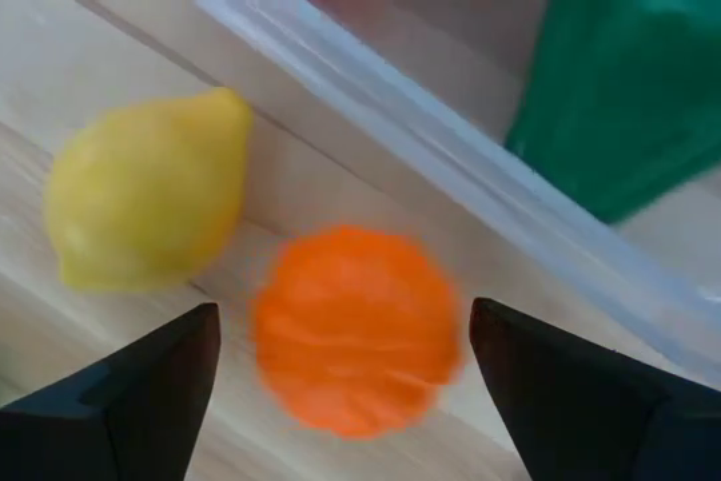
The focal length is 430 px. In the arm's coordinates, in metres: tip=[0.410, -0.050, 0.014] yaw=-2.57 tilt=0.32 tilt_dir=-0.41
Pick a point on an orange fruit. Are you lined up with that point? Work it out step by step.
Orange fruit: at (355, 332)
Going straight down, the gripper lands at: (343, 320)
Offset right in the image: about 0.004 m
Offset up in the image: about 0.002 m
Image right, in the arm's axes = (cos(yaw), sin(yaw)) = (cos(-2.57), sin(-2.57)) = (-0.841, -0.541)
Image up, in the arm's axes = (-sin(yaw), cos(yaw)) = (0.541, -0.841)
Move = offset right * image right + offset up * image up = 0.004 * (-0.841, -0.541) + 0.002 * (0.541, -0.841) = (-0.002, -0.004) m
Target = tip + move = (0.410, -0.050) + (-0.002, -0.004) = (0.408, -0.054) m
Length of the move = sqrt((-0.002)^2 + (-0.004)^2) = 0.004 m
Lined up (within 0.02 m)? 0.004 < 0.02, so yes
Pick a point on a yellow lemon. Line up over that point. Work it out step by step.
Yellow lemon: at (144, 187)
Going straight down, the gripper lands at: (343, 320)
Offset right in the image: about -0.040 m
Offset up in the image: about 0.033 m
Image right, in the arm's axes = (cos(yaw), sin(yaw)) = (cos(-2.57), sin(-2.57)) = (-0.841, -0.541)
Image up, in the arm's axes = (-sin(yaw), cos(yaw)) = (0.541, -0.841)
Move = offset right * image right + offset up * image up = -0.040 * (-0.841, -0.541) + 0.033 * (0.541, -0.841) = (0.051, -0.006) m
Target = tip + move = (0.410, -0.050) + (0.051, -0.006) = (0.461, -0.056) m
Length of the move = sqrt(0.051^2 + (-0.006)^2) = 0.051 m
Already lined up (within 0.02 m)? 0.051 >= 0.02, so no
